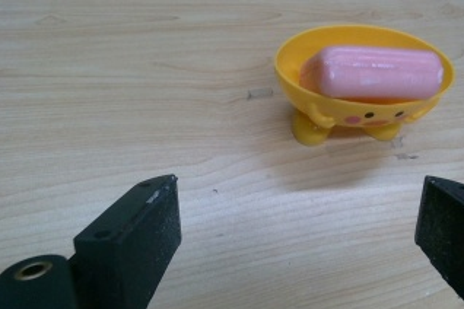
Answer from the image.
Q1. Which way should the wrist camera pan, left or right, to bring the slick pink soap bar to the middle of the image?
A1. right

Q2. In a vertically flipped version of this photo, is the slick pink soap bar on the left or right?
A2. right

